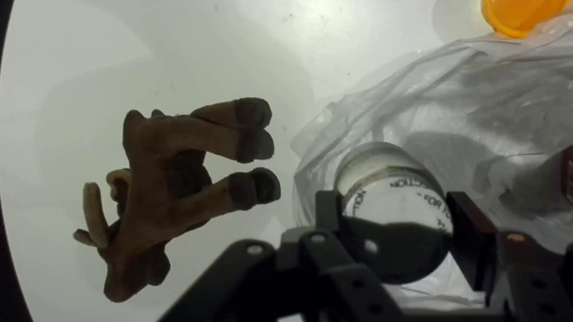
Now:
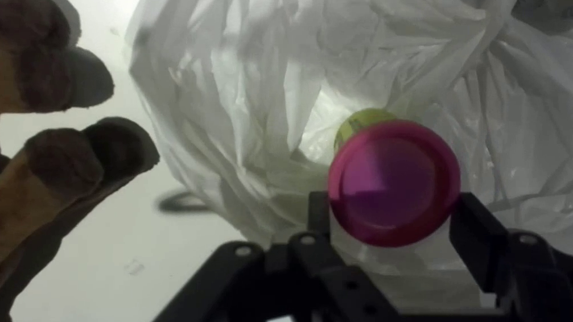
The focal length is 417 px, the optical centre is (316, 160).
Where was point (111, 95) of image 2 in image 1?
[270, 157]
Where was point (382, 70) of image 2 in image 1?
hidden
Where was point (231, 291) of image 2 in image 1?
on the gripper
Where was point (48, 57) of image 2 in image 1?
[253, 136]
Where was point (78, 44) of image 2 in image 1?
[265, 127]
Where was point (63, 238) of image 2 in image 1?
[211, 218]
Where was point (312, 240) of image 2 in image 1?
on the gripper
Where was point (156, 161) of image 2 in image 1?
[278, 198]
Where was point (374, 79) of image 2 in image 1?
hidden
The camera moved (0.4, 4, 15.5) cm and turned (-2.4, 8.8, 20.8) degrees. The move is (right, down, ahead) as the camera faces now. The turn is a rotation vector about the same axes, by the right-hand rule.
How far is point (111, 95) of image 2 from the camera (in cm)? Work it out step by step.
Same point in image 1: (270, 157)
Lens distortion: small
Corrected for the turn = (270, 157) rotated by (2.4, -8.8, -20.8) degrees = (204, 168)
Parallax in x = 204 - 111 = 93 px
Pixels from centre = 204 - 316 = -112 px
Depth = (focal length * move right - pixels from centre * move ahead) / parallax = (417 * 0.4 - (-112) * 15.5) / 93 = (166.8 - (-1736)) / 93 = 1902.8 / 93 = 20.5 cm
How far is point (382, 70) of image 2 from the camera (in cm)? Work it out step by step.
Same point in image 1: hidden, so can't triangulate
Depth by eye ~ 20.6 cm
